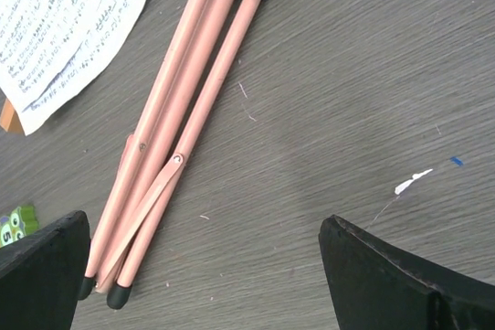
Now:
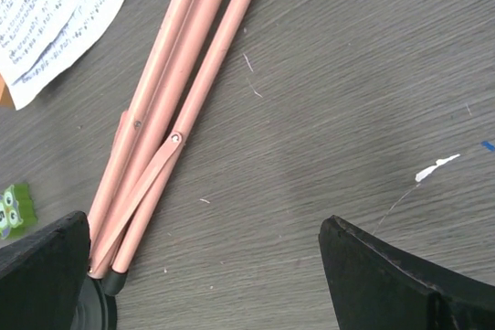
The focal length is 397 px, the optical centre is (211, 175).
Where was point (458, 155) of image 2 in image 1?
[431, 170]
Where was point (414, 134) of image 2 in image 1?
[392, 152]
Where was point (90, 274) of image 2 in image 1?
[96, 289]
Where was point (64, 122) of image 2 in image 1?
[70, 146]
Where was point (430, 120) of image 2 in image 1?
[405, 139]
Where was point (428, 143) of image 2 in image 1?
[405, 159]
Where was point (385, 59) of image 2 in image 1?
[365, 86]
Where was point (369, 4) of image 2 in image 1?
[349, 38]
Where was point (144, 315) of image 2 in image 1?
[147, 329]
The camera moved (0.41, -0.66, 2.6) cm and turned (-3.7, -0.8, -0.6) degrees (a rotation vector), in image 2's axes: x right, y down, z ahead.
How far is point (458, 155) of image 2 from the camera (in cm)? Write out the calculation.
In image 1: (431, 170)
Lens distortion: small
Without the rotation = (431, 170) rotated by (3.7, 0.8, 0.6) degrees = (439, 147)
Parallax in x = 439 - 458 = -19 px
Pixels from centre = 439 - 211 = 228 px
Depth = (focal length * move right - pixels from centre * move ahead) / parallax = (397 * 0.41 - 228 * 2.6) / (-19) = (162.77 - 592.8) / (-19) = -430.03 / (-19) = 22.6 cm
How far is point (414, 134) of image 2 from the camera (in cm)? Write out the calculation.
In image 1: (392, 152)
Lens distortion: small
Without the rotation = (392, 152) rotated by (3.7, 0.8, 0.6) degrees = (400, 128)
Parallax in x = 400 - 414 = -14 px
Pixels from centre = 400 - 211 = 189 px
Depth = (focal length * move right - pixels from centre * move ahead) / parallax = (397 * 0.41 - 189 * 2.6) / (-14) = (162.77 - 491.4) / (-14) = -328.63 / (-14) = 23.5 cm
